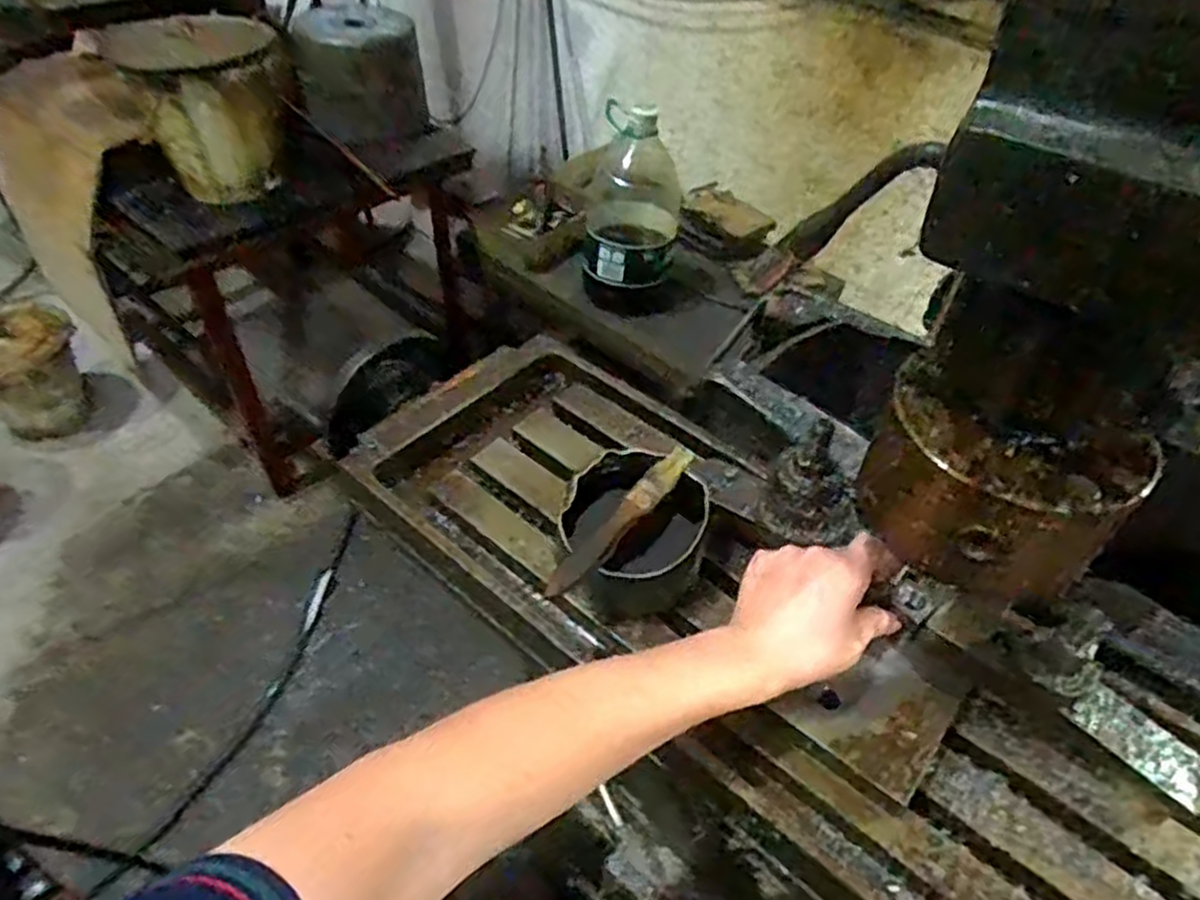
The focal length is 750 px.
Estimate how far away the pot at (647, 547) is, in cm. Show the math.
Opposite edges: (633, 447), (633, 618)
True span parallel to the image plane: about 12.4 cm
Span in pixels = 618 - 447 = 171 px
Depth = focal length * true span / span in pixels = 750 * 12.4 / 171 = 54.4 cm
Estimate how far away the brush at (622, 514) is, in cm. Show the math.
Opposite edges: (688, 449), (548, 599)
True span parallel to the image plane: about 14.0 cm
Span in pixels = sqrt((688 - 548)^2 + (599 - 449)^2) = 205 px
Depth = focal length * true span / span in pixels = 750 * 14.0 / 205 = 51.2 cm
